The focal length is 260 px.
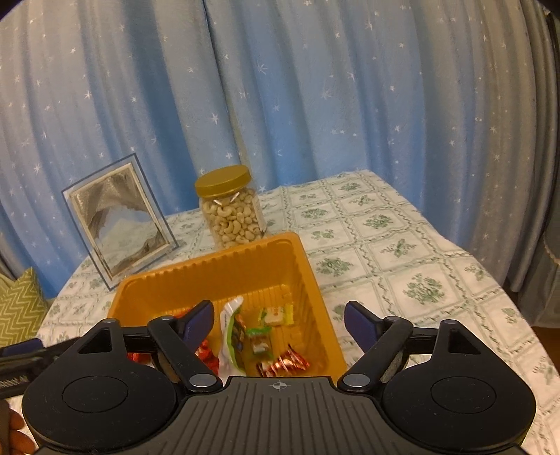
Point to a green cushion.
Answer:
[18,308]

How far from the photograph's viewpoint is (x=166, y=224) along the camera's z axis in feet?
1.633

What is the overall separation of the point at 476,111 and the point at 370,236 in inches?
27.96

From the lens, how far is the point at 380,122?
674mm

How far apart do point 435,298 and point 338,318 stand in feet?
0.410

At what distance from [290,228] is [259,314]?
210 mm

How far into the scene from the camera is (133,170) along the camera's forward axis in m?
0.450

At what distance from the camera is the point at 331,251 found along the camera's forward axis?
0.403 meters

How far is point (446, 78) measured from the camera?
0.512 m

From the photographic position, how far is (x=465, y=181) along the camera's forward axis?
0.667m

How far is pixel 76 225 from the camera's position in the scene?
0.384 meters

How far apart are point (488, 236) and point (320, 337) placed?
1163 millimetres

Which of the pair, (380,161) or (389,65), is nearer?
(389,65)

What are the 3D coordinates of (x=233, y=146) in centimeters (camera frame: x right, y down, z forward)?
(-11.8, -24.7, 64.0)

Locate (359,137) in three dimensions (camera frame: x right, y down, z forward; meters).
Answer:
(0.213, -0.278, 0.631)

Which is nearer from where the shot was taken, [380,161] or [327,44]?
[327,44]

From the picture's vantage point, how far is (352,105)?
0.585m

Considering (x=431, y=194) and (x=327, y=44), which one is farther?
(x=431, y=194)
